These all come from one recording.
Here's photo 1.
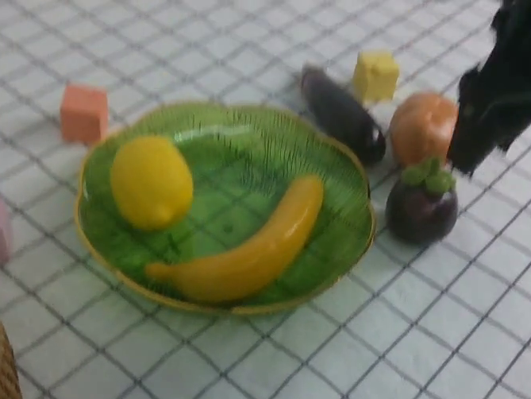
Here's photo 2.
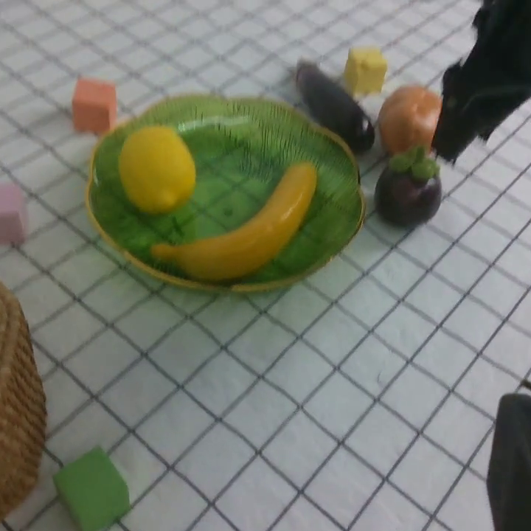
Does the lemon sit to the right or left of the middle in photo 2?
Left

